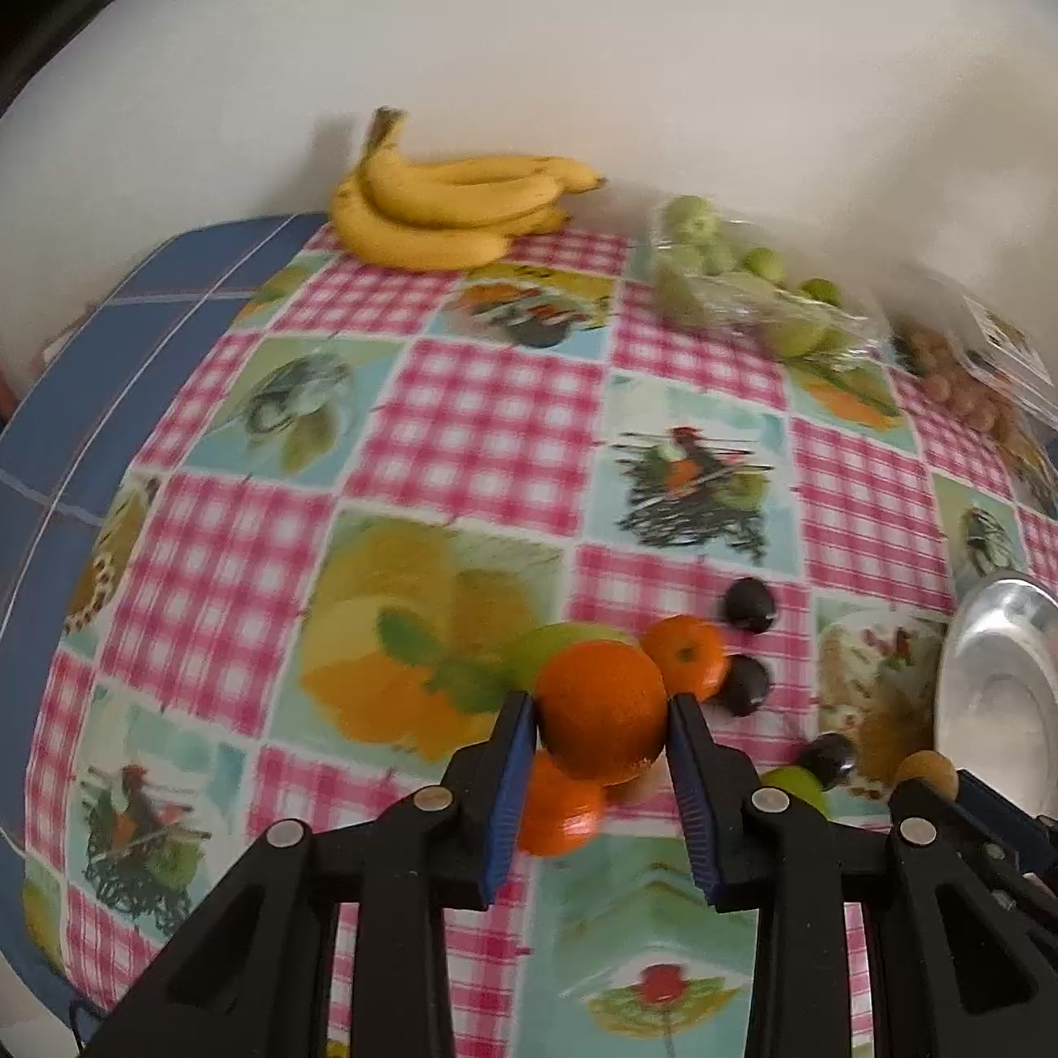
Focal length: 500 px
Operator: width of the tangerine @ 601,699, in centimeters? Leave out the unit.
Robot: 3.1
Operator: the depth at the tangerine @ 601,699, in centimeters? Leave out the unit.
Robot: 11.7
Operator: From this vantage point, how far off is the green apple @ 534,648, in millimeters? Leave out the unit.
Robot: 180
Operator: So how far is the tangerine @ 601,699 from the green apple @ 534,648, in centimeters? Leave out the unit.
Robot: 6.8
